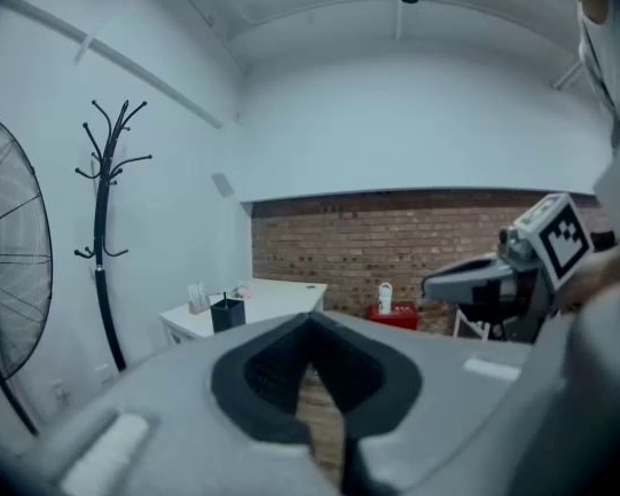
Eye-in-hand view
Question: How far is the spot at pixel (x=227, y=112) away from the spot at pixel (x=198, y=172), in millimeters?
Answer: 688 millimeters

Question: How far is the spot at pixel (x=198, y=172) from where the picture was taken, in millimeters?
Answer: 1108 millimeters

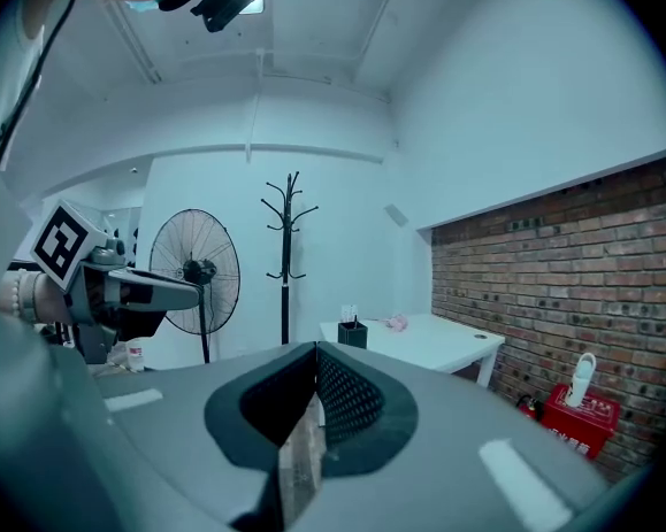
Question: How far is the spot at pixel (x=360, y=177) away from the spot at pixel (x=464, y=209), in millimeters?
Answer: 893 millimeters

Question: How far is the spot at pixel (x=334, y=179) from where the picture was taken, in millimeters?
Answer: 1391 millimeters

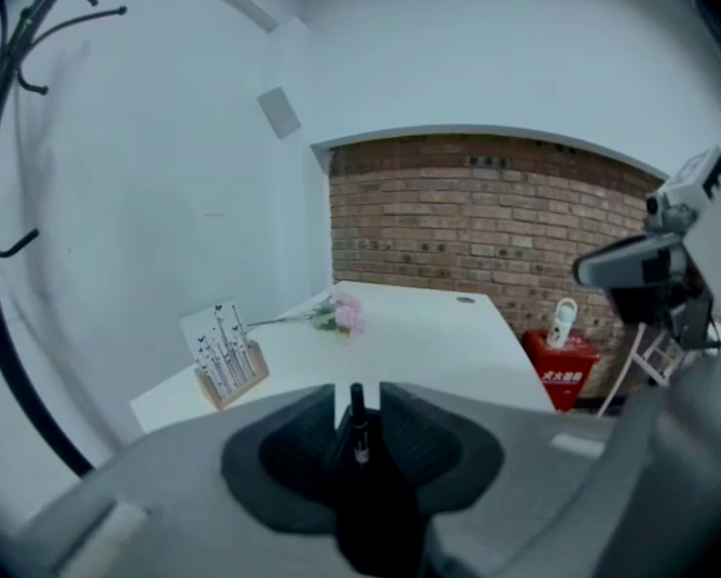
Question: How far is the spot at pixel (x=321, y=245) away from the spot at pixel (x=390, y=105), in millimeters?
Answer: 714 millimeters

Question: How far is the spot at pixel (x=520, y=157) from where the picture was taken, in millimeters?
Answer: 629 millimeters

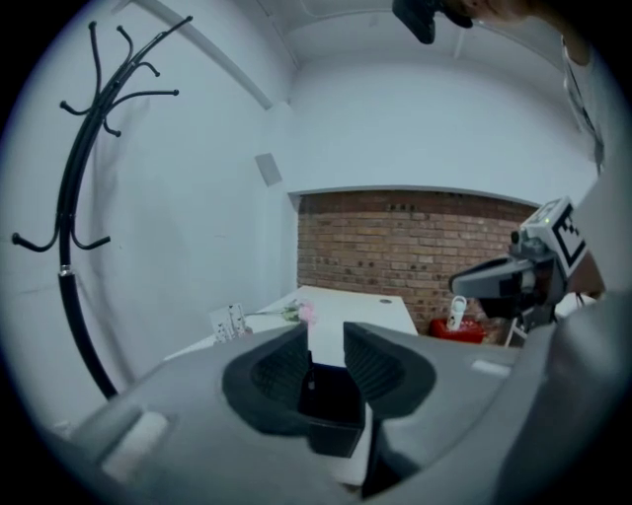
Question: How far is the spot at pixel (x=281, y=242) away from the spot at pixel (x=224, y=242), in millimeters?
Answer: 372 millimeters

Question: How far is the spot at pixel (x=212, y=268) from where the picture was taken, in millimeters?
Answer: 651 millimeters

